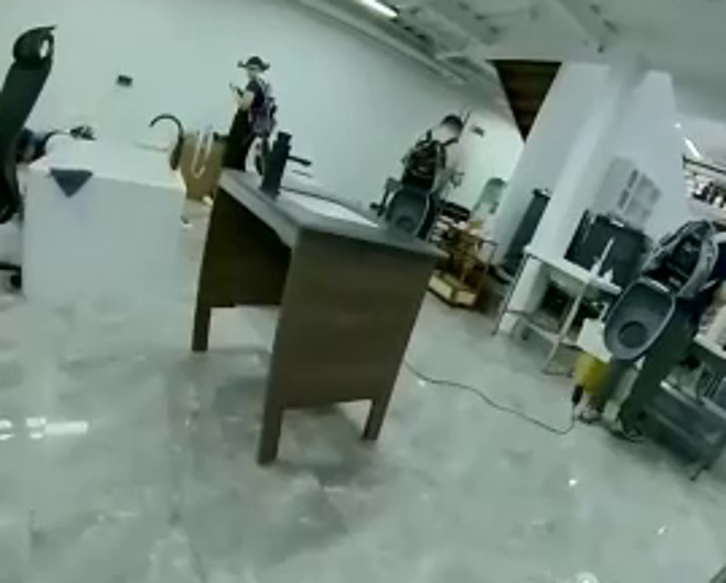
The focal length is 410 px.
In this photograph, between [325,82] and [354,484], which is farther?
[325,82]

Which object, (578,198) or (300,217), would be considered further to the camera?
(578,198)

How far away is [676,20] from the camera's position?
232.0 cm

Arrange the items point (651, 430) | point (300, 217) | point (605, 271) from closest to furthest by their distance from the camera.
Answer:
point (300, 217) < point (651, 430) < point (605, 271)

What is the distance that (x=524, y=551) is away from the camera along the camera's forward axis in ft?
3.42

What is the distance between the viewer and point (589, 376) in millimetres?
2282

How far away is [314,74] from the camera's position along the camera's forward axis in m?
4.94

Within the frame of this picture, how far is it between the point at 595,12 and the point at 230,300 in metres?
3.59

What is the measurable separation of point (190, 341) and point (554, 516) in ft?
5.47

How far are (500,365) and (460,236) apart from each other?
176.6 centimetres

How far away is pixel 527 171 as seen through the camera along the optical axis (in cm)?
387.1

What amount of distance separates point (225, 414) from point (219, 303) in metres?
0.49

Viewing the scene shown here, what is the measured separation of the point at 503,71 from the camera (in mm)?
4856

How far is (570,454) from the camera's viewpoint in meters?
1.67

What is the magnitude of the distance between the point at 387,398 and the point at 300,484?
1.383 feet

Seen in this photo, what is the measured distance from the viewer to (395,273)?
4.091 feet

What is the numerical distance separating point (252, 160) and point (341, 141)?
118.0cm

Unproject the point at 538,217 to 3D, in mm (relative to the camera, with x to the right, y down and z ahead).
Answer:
(1578, -760, 3664)

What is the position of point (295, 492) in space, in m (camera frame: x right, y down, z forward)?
(-0.229, 0.569, 1.168)

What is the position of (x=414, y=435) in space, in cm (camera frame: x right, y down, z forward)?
(17.9, 56.6, 157.0)

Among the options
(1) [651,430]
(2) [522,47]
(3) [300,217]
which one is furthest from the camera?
(2) [522,47]

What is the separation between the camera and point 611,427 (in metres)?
2.06
